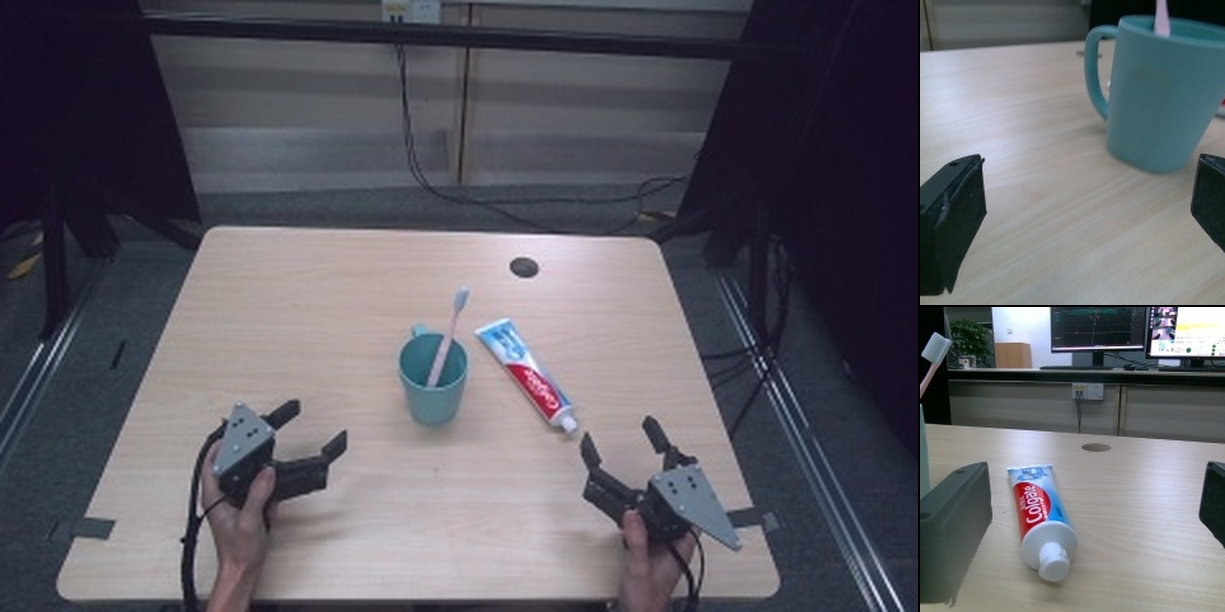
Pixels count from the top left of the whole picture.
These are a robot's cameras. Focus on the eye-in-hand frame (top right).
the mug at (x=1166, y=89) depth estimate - 17.4 cm
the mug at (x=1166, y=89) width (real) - 11.4 cm
